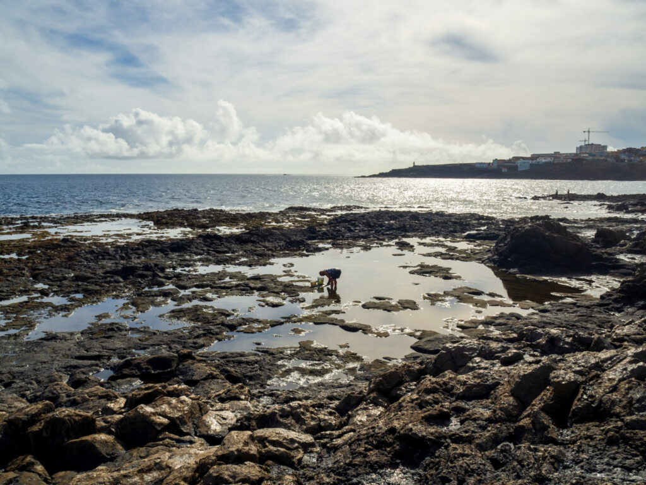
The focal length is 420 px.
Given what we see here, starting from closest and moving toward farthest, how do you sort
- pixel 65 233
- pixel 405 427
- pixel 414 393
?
pixel 405 427 → pixel 414 393 → pixel 65 233

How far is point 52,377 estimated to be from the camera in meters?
11.5

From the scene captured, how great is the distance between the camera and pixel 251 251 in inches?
1248

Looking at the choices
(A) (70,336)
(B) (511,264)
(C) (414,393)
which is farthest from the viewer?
(B) (511,264)

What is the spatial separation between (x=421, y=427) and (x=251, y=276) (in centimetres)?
1799

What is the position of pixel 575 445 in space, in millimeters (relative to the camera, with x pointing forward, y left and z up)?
(5762, -3497, -2807)

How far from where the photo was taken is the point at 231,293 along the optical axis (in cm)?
2066

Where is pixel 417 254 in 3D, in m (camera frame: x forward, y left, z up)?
(31.56, -7.15, -0.93)

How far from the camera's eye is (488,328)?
15539 mm

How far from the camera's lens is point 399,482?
602cm

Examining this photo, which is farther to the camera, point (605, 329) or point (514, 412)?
point (605, 329)

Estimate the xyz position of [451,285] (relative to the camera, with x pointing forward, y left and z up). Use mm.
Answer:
(22234, -6856, -2274)

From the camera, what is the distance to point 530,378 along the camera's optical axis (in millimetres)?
7504

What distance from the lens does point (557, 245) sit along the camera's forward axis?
2622cm

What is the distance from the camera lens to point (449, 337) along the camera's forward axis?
14477 mm

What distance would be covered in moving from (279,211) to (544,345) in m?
58.7

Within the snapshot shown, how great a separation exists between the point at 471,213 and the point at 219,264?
4199 centimetres

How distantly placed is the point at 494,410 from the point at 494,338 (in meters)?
6.72

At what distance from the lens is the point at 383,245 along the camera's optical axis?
3656 centimetres

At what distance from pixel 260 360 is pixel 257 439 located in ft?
18.2

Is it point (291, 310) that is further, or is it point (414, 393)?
point (291, 310)

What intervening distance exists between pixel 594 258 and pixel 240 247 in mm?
24270

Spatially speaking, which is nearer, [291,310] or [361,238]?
[291,310]
